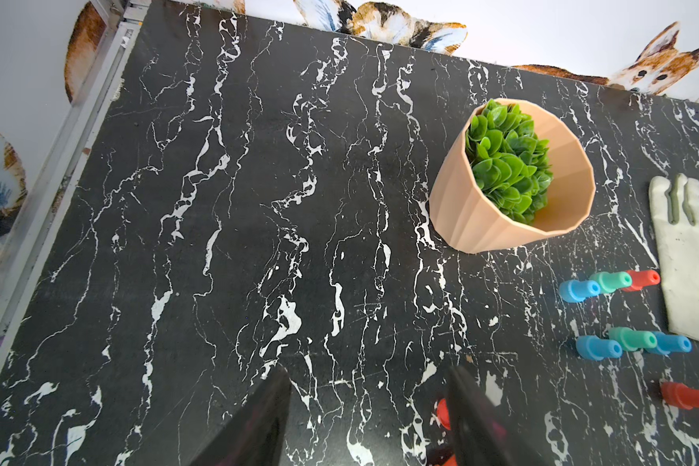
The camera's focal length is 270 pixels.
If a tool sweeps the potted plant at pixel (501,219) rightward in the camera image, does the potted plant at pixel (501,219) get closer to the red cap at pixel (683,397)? yes
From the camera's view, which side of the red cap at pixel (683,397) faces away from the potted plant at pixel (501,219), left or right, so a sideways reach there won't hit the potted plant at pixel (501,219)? right
